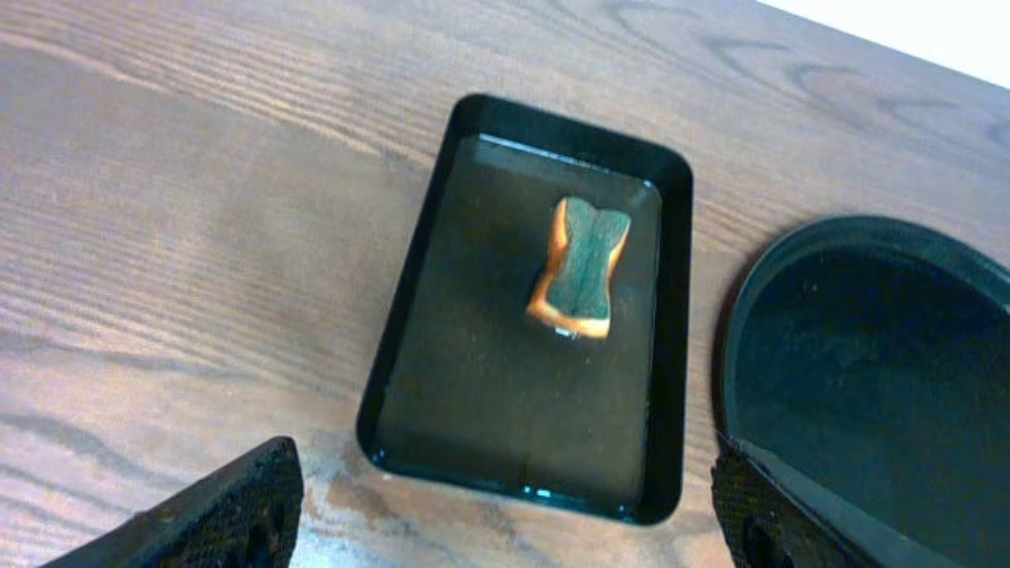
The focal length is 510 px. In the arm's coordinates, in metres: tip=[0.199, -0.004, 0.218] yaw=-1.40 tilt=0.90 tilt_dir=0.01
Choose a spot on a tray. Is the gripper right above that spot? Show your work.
Tray: at (516, 411)
Going straight down, the gripper lands at: (425, 501)
Offset right in the image ≈ 0.053 m
Offset up in the image ≈ 0.055 m
Image right, in the arm's axes = (cos(yaw), sin(yaw)) = (cos(-1.40), sin(-1.40)) = (0.170, -0.985)
Image up, in the arm's axes = (-sin(yaw), cos(yaw)) = (0.985, 0.170)
Move = offset right × image right + offset up × image up = 0.053 × (0.170, -0.985) + 0.055 × (0.985, 0.170) = (0.063, -0.043) m
Goal = tip + move = (0.199, -0.004) + (0.063, -0.043) = (0.262, -0.047) m
Distance to move = √(0.063² + (-0.043)²) = 0.076 m
Lined up (within 0.02 m)? 0.076 ≥ 0.02, so no
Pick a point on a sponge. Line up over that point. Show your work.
Sponge: at (570, 302)
Going straight down, the gripper lands at: (425, 501)
Offset right in the image ≈ 0.082 m
Offset up in the image ≈ 0.121 m
Image right, in the arm's axes = (cos(yaw), sin(yaw)) = (cos(-1.40), sin(-1.40)) = (0.170, -0.985)
Image up, in the arm's axes = (-sin(yaw), cos(yaw)) = (0.985, 0.170)
Move = offset right × image right + offset up × image up = 0.082 × (0.170, -0.985) + 0.121 × (0.985, 0.170) = (0.133, -0.060) m
Goal = tip + move = (0.199, -0.004) + (0.133, -0.060) = (0.332, -0.064) m
Distance to move = √(0.133² + (-0.060)²) = 0.146 m
Lined up to begin with (within 0.02 m)? 0.146 ≥ 0.02, so no
